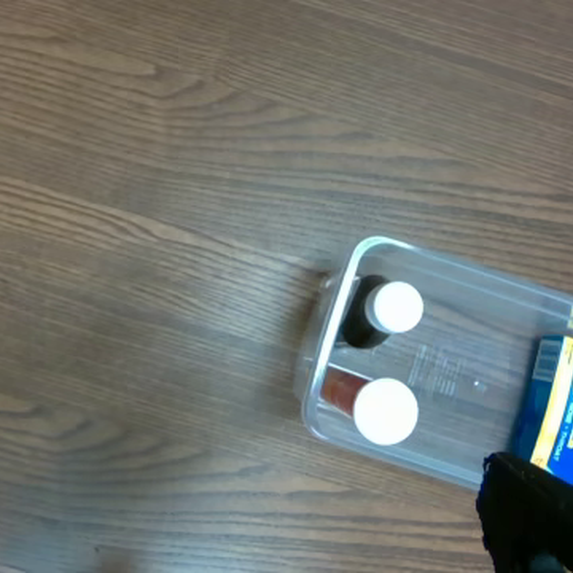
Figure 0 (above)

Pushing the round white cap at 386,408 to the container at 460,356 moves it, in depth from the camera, farther
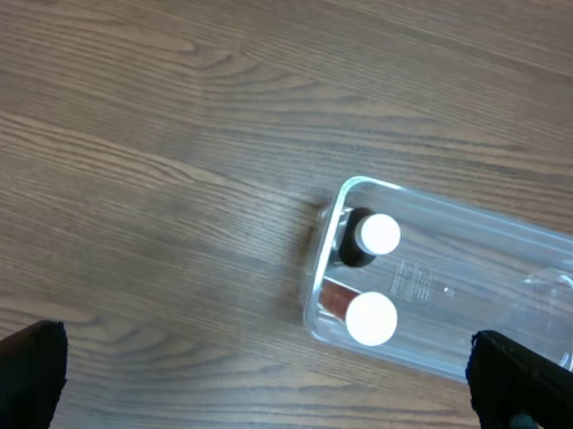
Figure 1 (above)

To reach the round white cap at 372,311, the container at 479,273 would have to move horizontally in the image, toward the left.
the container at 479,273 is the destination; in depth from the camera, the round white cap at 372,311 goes farther
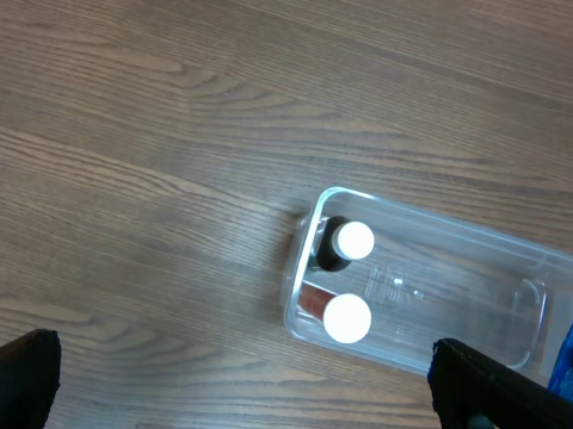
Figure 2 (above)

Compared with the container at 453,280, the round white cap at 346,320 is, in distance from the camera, closer.
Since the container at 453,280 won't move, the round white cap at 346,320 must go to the right in the image to meet it.
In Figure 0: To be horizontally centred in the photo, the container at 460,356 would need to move left.
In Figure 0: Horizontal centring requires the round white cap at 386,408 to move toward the left.
